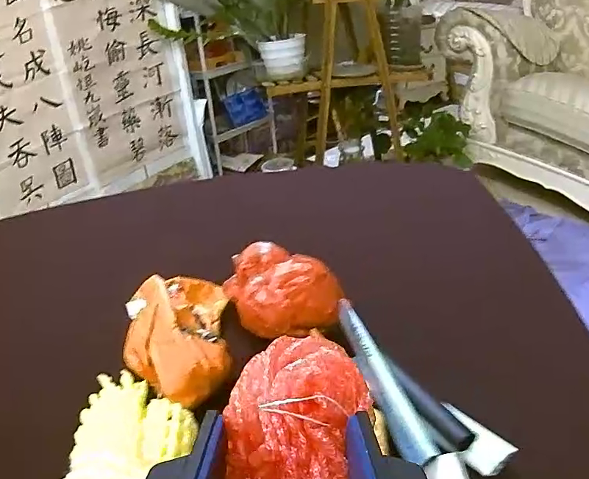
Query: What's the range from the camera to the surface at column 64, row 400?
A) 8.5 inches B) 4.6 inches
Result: A) 8.5 inches
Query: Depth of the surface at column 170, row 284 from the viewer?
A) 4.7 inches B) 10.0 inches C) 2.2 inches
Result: B) 10.0 inches
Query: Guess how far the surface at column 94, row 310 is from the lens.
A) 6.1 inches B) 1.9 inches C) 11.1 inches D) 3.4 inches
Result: C) 11.1 inches
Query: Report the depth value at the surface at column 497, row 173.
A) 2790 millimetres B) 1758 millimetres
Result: B) 1758 millimetres
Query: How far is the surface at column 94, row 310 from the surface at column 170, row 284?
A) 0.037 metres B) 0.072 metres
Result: B) 0.072 metres
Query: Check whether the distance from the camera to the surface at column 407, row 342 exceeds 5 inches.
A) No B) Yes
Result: B) Yes
